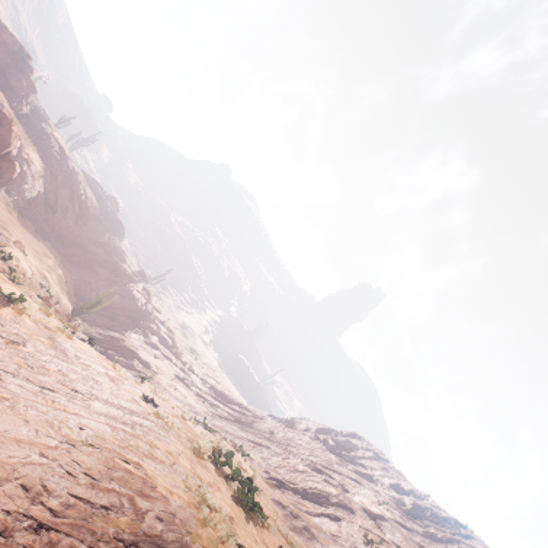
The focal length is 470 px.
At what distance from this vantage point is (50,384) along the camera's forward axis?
901 centimetres

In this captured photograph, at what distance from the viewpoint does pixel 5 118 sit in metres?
28.6

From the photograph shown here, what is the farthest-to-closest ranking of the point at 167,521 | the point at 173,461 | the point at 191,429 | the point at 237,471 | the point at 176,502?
the point at 191,429, the point at 237,471, the point at 173,461, the point at 176,502, the point at 167,521

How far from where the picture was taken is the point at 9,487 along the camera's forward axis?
5227mm

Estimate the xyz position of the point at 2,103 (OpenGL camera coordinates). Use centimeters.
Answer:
(-2882, 1785, -4779)

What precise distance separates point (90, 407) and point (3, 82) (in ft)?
178

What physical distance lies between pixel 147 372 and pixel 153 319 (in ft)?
52.9

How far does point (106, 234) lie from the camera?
61257mm

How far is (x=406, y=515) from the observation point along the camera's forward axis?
121ft

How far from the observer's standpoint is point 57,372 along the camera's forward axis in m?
9.93

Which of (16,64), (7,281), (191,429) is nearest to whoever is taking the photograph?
(191,429)

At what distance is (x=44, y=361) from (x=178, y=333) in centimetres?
5474

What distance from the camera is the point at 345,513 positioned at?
26.6 metres

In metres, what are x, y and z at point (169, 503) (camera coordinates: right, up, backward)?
(-1.60, -3.47, -6.84)

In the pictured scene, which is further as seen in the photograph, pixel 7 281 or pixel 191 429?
pixel 7 281

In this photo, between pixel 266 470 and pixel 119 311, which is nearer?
pixel 266 470

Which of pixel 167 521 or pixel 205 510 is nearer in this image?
pixel 167 521

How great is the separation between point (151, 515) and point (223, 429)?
29.8 m

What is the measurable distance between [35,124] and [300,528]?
57.1 m

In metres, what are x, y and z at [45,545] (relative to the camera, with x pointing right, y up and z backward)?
(-2.48, -2.95, -4.82)

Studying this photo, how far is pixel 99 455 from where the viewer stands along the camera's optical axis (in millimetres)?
6960

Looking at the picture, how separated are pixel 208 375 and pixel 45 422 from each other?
50791 millimetres

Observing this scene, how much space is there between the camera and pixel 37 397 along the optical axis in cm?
791
